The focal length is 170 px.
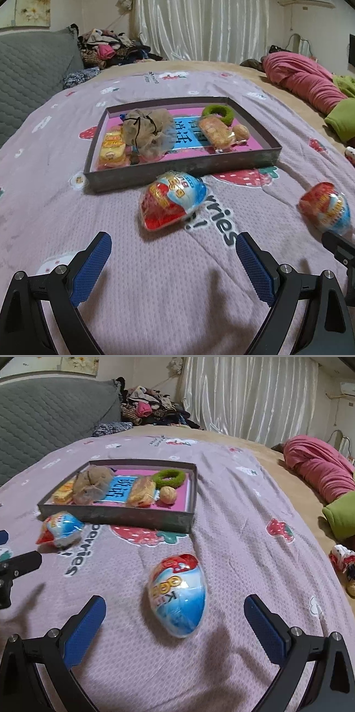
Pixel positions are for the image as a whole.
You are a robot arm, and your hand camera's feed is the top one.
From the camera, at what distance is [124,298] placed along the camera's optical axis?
4.54 inches

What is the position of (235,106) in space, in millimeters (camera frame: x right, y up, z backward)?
(140, 173, -368)

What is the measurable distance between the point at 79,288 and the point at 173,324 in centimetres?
8.9

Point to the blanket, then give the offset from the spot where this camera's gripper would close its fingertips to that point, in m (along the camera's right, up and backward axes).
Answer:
(41, 218), offset (-0.180, -0.010, -0.039)

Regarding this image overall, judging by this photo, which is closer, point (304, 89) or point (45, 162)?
point (45, 162)

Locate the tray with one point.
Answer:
(178, 167)

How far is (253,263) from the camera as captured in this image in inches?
3.17

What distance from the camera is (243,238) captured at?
101 mm

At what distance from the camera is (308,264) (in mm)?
122

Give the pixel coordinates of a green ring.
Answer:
(219, 111)

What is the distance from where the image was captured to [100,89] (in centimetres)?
55.8

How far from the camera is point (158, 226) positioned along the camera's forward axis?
15.3 cm

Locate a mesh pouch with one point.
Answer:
[148,131]

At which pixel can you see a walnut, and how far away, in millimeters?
(242, 132), 273 millimeters

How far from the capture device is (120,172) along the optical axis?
207mm

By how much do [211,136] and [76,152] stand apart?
0.244 m

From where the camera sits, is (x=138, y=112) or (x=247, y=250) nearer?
(x=247, y=250)

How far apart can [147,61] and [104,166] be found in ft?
5.875

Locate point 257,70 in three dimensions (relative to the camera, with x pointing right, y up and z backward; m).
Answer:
(0.776, 1.049, -1.257)

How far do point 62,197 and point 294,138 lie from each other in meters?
0.451

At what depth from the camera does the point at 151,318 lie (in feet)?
0.337
